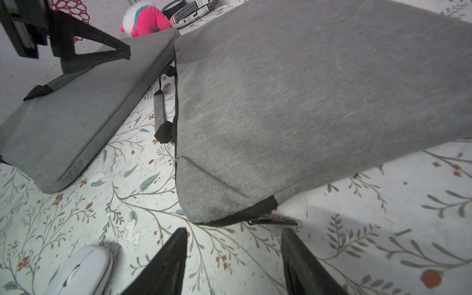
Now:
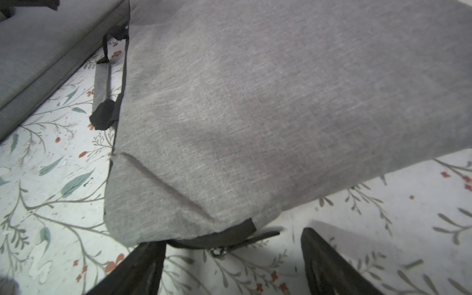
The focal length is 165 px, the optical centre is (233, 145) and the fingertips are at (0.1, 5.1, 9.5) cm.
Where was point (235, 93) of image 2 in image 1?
[259, 111]
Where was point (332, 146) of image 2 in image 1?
[328, 144]
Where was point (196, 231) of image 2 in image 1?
[237, 206]
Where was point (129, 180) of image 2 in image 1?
[191, 173]
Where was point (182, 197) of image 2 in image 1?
[226, 183]
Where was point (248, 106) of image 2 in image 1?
[269, 119]
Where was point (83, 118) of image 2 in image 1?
[148, 136]
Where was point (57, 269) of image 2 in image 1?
[144, 237]
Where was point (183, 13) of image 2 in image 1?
[216, 52]
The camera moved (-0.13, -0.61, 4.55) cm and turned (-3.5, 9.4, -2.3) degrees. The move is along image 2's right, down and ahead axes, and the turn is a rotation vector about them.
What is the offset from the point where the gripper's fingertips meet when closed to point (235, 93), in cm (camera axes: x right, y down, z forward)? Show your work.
Match in image 1: (259, 111)
Lens distortion: small
Corrected for the turn = (259, 111) rotated by (3.5, -9.4, 2.3) degrees = (233, 101)
Shift in y = 101 - 93 = 8 px, too small to triangulate
Depth ≈ 11.4 cm
Right of the camera ≈ 0.1 cm
Down from the camera ≈ -3.4 cm
From the fingertips = (right, down, depth) - fingertips = (0.1, -3.4, 11.4) - (0.1, 5.1, 9.5) = (0.0, -8.5, 1.9) cm
If I closed now, would that point be between the fingertips? no
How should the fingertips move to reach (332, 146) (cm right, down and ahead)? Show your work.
Match in image 1: (328, 144)
Lens distortion: small
Corrected for the turn = (328, 144) rotated by (3.5, -9.4, 2.3) degrees = (295, 137)
Shift in x = 295 - 332 = -37 px
Pixels from centre = 295 - 233 = 62 px
Depth = (focal length * move right - pixels from centre * move ahead) / shift = (165 * (-0.13) - 62 * 4.55) / (-37) = (-21.45 - 282.1) / (-37) = -303.55 / (-37) = 8.2 cm
Right of the camera = (x - centre x) * depth / focal length = (332 - 233) * 8.2 / 165 = 4.9 cm
Down from the camera = (y - centre y) * depth / focal length = (146 - 145) * 8.2 / 165 = 0.0 cm
From the fingertips = (right, down, depth) - fingertips = (4.9, 0.0, 8.2) - (0.1, 5.1, 9.5) = (4.8, -5.1, -1.3) cm
If I closed now, would that point be between the fingertips? no
